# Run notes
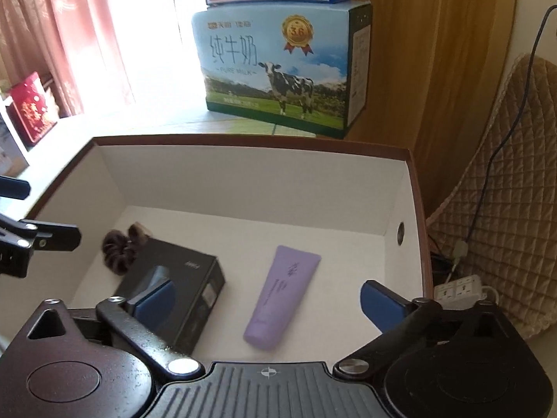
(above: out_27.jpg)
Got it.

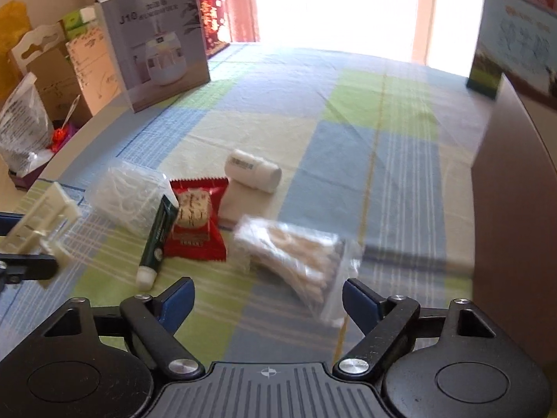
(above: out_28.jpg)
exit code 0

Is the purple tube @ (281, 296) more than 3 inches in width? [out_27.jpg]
no

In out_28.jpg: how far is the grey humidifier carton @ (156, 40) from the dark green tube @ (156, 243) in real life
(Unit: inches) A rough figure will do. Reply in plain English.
Straight-line distance, the dark green tube @ (156, 243) to the grey humidifier carton @ (156, 40): 11 inches.

